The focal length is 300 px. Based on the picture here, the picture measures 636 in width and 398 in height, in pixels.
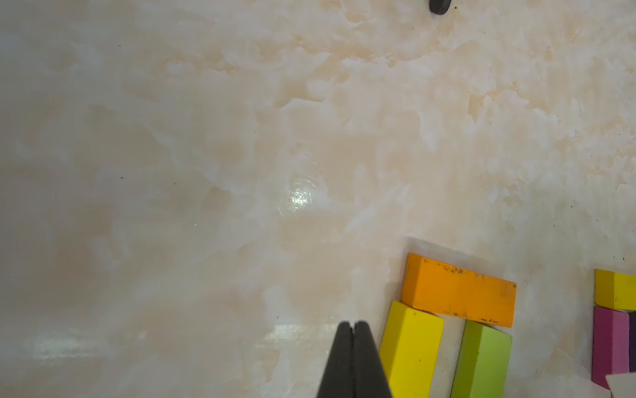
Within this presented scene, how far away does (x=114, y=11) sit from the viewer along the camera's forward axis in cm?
13.8

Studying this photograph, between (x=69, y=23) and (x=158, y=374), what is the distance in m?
0.144

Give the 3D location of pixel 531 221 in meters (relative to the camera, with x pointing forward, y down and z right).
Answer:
(0.224, 0.017, 0.174)

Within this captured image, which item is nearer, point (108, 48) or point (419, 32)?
point (108, 48)

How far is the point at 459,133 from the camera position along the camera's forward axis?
0.661 ft

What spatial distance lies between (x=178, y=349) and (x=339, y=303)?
77 millimetres

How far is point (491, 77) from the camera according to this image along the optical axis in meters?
0.213

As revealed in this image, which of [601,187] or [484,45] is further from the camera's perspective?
[601,187]

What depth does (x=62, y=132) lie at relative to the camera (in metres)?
0.133

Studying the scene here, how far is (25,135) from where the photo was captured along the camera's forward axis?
0.424ft

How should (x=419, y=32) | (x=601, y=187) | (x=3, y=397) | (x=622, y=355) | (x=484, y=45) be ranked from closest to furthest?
(x=3, y=397) → (x=419, y=32) → (x=484, y=45) → (x=622, y=355) → (x=601, y=187)

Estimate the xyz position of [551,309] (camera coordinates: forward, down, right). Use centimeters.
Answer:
(22.9, 8.5, 19.1)

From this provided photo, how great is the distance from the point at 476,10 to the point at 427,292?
203mm

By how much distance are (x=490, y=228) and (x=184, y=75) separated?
0.705 ft

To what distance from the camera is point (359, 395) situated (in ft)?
0.227

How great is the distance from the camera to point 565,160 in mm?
241

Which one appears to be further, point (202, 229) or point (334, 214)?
point (334, 214)

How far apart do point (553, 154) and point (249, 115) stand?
25.6 cm

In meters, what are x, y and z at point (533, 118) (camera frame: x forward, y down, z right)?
(0.229, -0.065, 0.185)

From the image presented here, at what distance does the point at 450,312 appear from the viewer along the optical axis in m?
0.177

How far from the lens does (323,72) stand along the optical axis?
168 mm

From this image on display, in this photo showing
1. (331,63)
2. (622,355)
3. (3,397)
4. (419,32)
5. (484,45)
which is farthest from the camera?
(622,355)

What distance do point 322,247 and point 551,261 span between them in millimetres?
204
